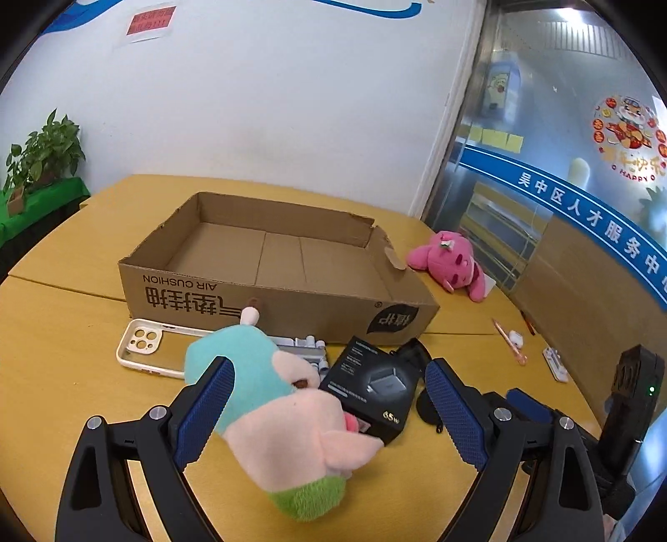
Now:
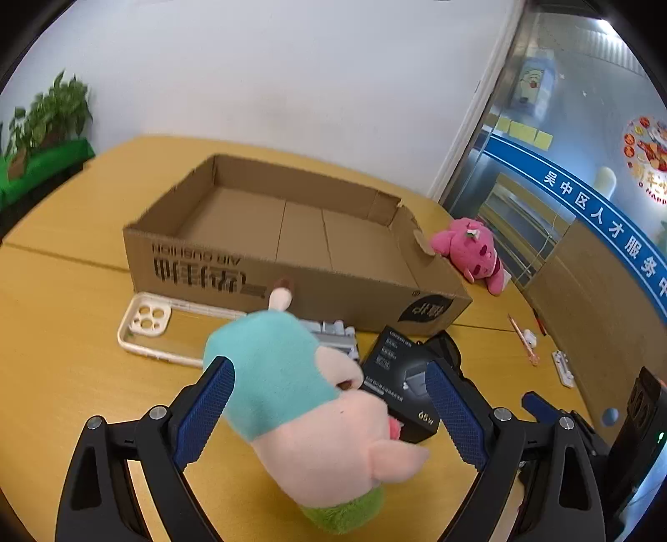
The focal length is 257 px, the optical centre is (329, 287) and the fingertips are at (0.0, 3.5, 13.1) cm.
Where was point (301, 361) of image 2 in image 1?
[259, 363]
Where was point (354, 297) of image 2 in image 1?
[321, 313]
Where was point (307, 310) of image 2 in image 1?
[280, 327]
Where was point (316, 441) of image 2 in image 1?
[272, 427]
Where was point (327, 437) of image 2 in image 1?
[280, 426]
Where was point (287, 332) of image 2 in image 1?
[248, 339]
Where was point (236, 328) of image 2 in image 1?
[207, 339]
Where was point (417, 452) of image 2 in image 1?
[367, 441]
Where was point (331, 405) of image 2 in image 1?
[285, 399]
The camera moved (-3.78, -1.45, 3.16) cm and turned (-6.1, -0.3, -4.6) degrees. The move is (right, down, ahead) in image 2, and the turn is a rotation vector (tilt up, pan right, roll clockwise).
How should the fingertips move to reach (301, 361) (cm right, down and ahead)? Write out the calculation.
Same point in image 1: (259, 363)
Lens distortion: too large to triangulate
Depth by eye ≈ 15.5 cm
Right of the camera ≈ -1.8 cm
Down from the camera ≈ 4.6 cm
From the fingertips = (right, down, depth) - fingertips = (-1.8, 4.6, 15.5) - (0.0, 3.5, 13.1) = (-1.8, 1.1, 2.4) cm
Would the fingertips close on that exact spot? no
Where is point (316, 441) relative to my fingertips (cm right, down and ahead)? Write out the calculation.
Same point in image 1: (272, 427)
Lens distortion: noticeable, but triangulation still works here
Without the rotation = (272, 427) rotated by (6.1, 0.3, 4.6) degrees = (267, 389)
Shift in y = 389 - 441 = -52 px
Pixels from centre = 389 - 287 = 102 px
Depth = (focal length * move down - pixels from centre * move ahead) / shift = (257 * (-1.45) - 102 * 3.16) / (-52) = (-372.65 - 322.32) / (-52) = -694.97 / (-52) = 13.4 cm
Right of the camera ≈ -0.8 cm
Down from the camera ≈ 9.2 cm
From the fingertips = (right, down, depth) - fingertips = (-0.8, 9.2, 13.4) - (0.0, 3.5, 13.1) = (-0.8, 5.7, 0.3) cm
Would the fingertips close on that exact spot? no
